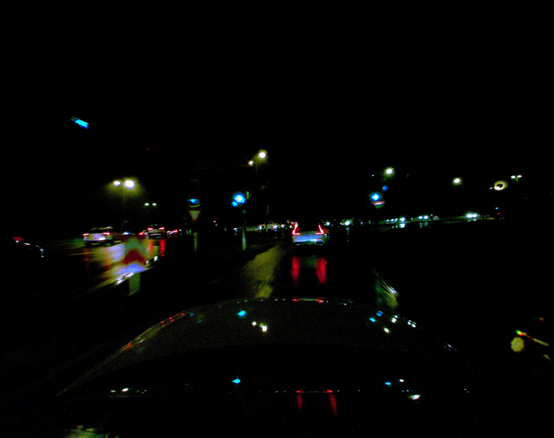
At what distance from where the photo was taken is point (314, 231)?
32.9ft

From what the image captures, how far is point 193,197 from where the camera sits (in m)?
31.2

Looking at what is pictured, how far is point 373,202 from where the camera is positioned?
40.0 feet

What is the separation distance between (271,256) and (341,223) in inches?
1186

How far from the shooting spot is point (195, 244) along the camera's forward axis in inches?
588

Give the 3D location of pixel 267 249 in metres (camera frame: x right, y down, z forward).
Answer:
(-0.68, 1.66, 10.89)

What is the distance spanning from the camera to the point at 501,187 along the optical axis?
2045cm

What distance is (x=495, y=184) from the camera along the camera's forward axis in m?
20.9

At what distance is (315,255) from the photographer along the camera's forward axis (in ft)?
28.7

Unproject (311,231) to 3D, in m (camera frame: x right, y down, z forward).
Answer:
(1.51, 0.65, 10.05)

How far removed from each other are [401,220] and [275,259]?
4586 cm

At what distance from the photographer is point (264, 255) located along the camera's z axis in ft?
29.9

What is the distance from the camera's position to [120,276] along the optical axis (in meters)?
6.24

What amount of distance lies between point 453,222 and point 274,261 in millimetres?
23511

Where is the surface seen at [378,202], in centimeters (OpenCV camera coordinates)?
(568, -87, 1209)

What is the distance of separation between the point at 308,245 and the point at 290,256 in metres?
1.75

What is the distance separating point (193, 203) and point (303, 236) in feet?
84.5
